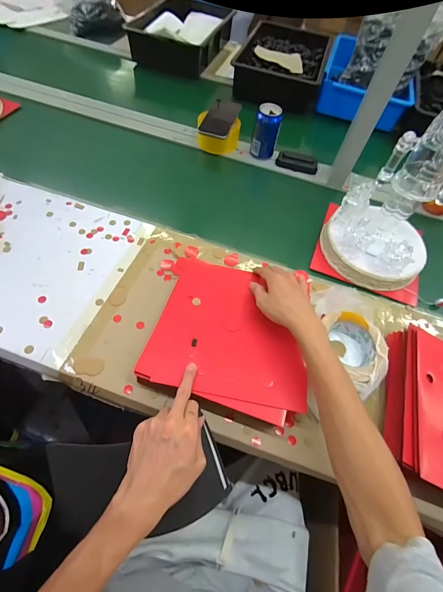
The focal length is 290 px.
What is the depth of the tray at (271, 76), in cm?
98.2
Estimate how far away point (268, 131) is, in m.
0.708
